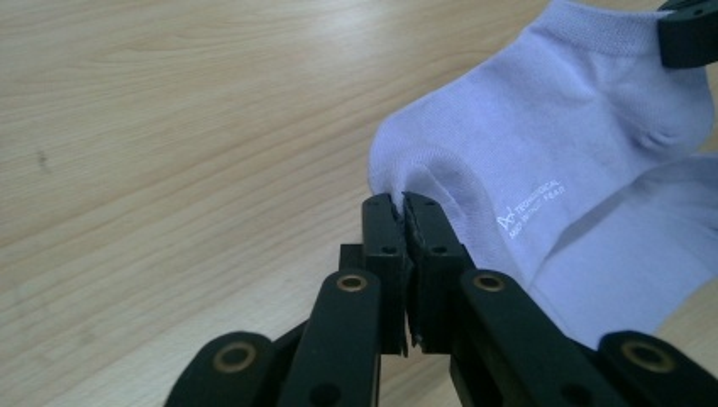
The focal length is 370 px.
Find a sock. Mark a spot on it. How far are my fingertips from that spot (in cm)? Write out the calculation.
Where the fingertips would meet: at (392, 224), depth: about 11.2 cm
Sock: at (519, 144), depth: about 14.4 cm
Ahead = object depth - fingertip depth = 14.4 - 11.2 = 3.2 cm
Right of the fingertips: about 5.3 cm
Down from the fingertips: about -2.9 cm
Total distance = sqrt(ahead^2 + right^2 + down^2) = sqrt(3.2^2 + 5.3^2 + (-2.9)^2) = 6.8 cm
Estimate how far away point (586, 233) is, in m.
0.19
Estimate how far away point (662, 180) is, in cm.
20.6
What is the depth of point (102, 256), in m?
0.17
